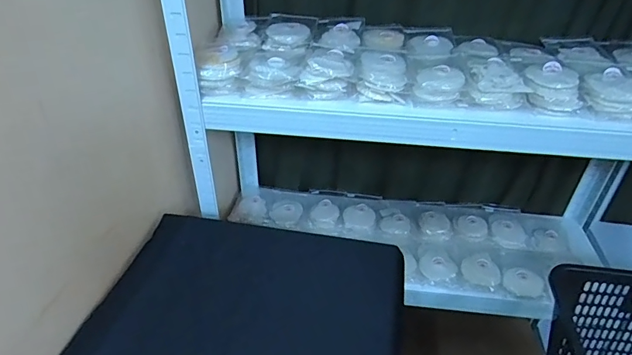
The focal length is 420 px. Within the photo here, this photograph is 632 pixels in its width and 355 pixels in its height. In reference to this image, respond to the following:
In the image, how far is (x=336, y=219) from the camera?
1043 millimetres

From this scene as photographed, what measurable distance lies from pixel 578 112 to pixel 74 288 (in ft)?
2.51

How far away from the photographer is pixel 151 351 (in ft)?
1.63

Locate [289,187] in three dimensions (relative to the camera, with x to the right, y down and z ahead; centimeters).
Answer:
(-7.4, 2.7, 116.9)

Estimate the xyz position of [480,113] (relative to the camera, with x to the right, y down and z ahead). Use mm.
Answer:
(265, -103, 669)

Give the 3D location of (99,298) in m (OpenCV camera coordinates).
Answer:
(-0.292, 0.163, 0.573)

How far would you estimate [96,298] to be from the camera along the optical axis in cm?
56.8

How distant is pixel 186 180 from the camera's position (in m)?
0.81

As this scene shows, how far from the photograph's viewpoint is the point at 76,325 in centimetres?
53.1

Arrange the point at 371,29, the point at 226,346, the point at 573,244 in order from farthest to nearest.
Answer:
the point at 573,244 > the point at 371,29 > the point at 226,346

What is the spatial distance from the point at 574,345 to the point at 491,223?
326 mm

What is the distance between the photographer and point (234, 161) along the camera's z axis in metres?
1.10

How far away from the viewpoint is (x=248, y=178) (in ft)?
3.78

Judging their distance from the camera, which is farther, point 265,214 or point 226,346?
point 265,214

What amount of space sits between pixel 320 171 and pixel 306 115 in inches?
16.36

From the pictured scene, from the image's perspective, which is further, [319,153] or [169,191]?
[319,153]

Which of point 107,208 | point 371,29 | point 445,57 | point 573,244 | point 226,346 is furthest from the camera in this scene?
point 573,244

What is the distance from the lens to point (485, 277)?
0.89 meters

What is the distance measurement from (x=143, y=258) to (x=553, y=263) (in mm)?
879

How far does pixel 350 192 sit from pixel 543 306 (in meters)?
0.52

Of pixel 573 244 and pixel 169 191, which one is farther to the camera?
pixel 573 244

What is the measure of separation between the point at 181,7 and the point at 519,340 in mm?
1237

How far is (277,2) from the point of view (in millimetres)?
875
